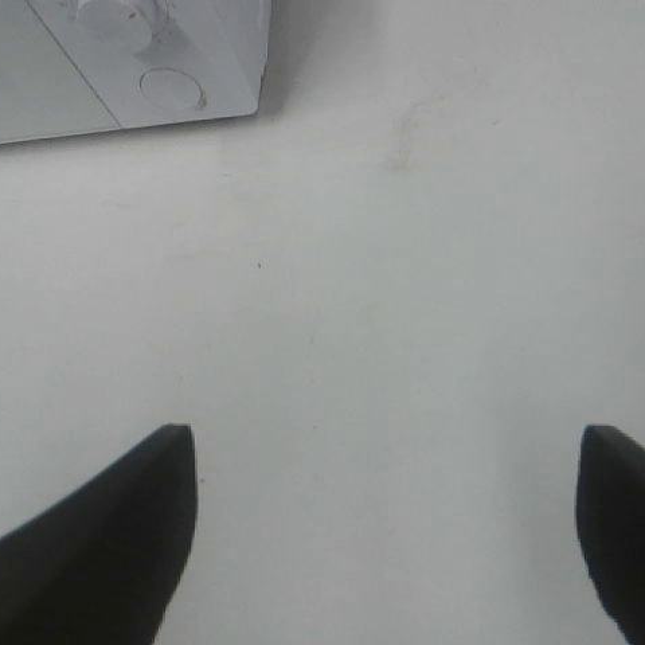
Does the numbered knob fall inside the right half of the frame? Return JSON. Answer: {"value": "no"}
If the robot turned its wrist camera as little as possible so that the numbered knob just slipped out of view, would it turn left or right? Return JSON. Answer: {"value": "right"}
